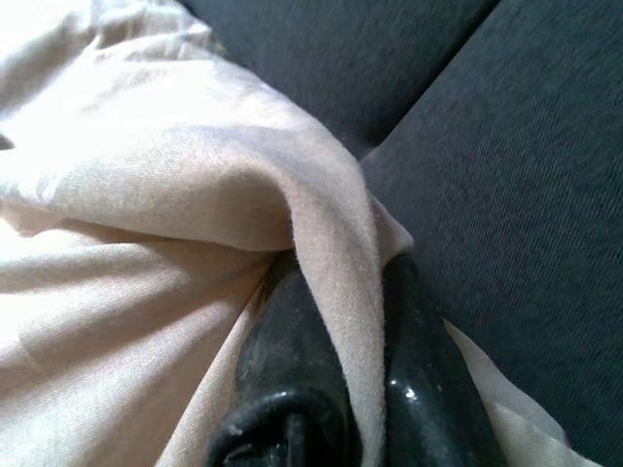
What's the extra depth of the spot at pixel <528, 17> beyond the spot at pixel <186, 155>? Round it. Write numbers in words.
eleven centimetres
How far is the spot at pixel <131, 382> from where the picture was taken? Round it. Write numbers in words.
eight centimetres
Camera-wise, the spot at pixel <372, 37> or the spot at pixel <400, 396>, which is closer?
the spot at pixel <400, 396>
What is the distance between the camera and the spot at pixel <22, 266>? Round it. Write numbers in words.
nine centimetres
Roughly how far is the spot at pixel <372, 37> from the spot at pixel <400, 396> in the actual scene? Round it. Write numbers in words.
twenty-three centimetres
